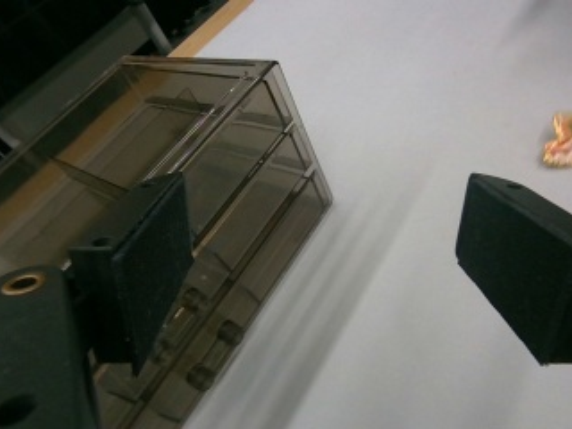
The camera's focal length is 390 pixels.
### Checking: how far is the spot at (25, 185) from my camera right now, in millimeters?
Approximately 227 millimeters

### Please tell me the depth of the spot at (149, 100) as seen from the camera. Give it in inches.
Approximately 10.3 inches

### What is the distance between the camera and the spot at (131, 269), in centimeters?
Approximately 7.3 centimeters

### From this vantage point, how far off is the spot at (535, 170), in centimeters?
Approximately 21.6 centimeters

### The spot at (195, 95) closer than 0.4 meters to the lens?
Yes

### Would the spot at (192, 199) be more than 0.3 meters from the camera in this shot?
No

